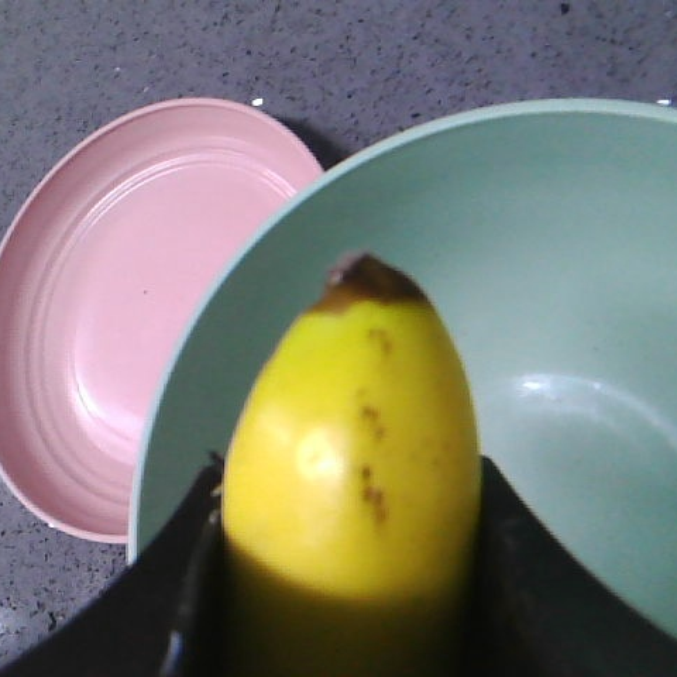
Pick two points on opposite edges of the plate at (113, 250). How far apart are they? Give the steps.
True span ≈ 19.6 cm
Edge pixels: (12, 488), (218, 101)
Span in pixels = √((218 − 12)² + (488 − 101)²) = 438 px
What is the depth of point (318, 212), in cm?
20.3
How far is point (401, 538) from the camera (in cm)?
7.9
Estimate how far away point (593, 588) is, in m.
0.072
